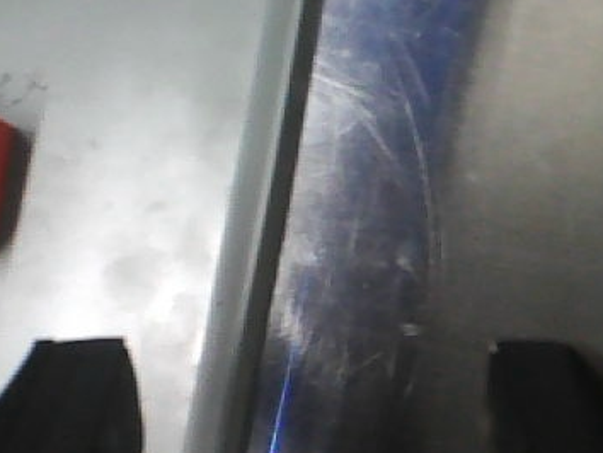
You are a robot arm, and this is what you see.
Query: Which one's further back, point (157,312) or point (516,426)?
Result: point (157,312)
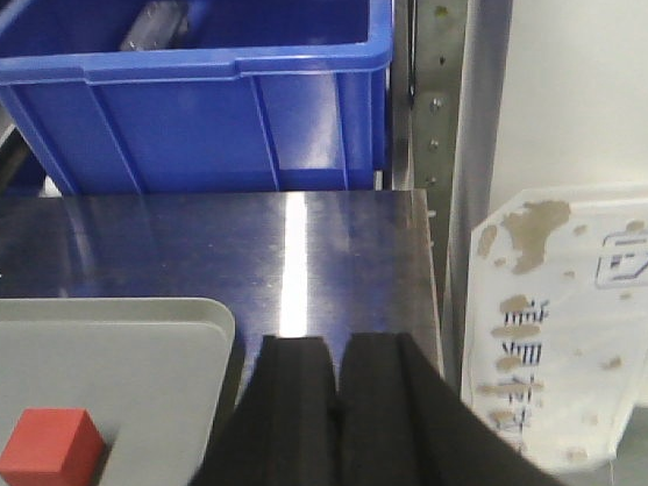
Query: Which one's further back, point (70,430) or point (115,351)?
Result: point (115,351)
